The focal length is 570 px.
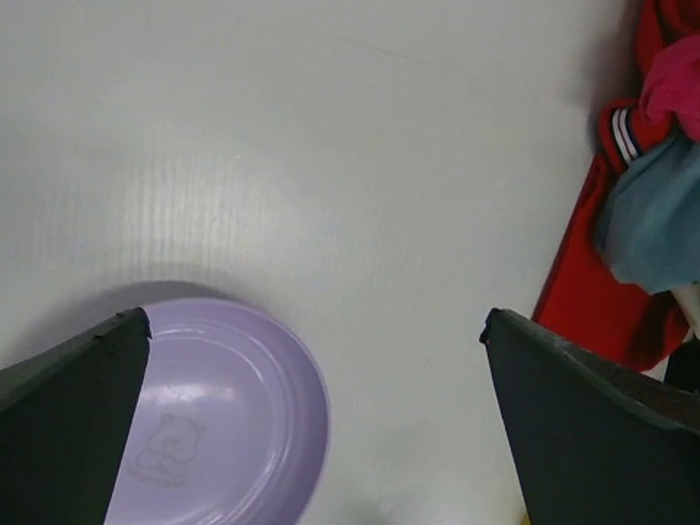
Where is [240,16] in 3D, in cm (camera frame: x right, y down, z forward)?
(-6.1, -13.6, 31.1)

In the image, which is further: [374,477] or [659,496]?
[374,477]

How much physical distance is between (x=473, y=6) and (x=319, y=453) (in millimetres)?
322

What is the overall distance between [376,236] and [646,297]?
34.9cm

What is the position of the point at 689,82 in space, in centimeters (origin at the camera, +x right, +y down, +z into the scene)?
(25.3, -13.5, 43.3)

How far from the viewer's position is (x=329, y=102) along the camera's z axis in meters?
0.35

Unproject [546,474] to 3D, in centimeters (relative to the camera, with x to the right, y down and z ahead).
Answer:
(3.8, 4.1, 11.3)

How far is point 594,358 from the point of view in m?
0.11

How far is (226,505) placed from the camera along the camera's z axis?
1.180 feet

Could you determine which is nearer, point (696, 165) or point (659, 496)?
point (659, 496)

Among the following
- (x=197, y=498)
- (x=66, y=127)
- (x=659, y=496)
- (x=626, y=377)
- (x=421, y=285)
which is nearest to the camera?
(x=659, y=496)

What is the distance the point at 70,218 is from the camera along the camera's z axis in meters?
0.28

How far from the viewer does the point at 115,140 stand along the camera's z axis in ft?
0.95

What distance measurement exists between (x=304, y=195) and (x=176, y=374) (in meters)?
0.13

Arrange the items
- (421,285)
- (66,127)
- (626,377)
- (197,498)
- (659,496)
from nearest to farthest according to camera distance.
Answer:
(659,496), (626,377), (66,127), (197,498), (421,285)

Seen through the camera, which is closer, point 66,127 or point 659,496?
point 659,496

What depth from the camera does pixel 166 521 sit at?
1.115 ft

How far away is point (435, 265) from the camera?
1.404 feet

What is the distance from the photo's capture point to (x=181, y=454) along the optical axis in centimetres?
33.7

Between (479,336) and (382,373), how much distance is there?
9.8 cm

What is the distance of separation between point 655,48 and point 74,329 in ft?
1.58

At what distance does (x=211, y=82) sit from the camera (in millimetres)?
310

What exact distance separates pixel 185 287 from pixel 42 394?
0.779 feet
